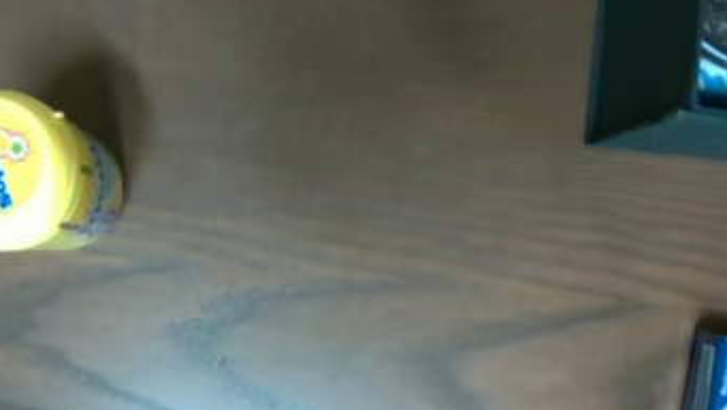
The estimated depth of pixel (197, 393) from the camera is 31.2 centimeters.
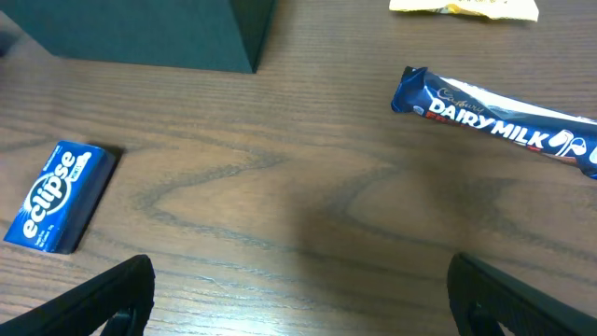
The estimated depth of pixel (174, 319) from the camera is 19.1 centimeters.
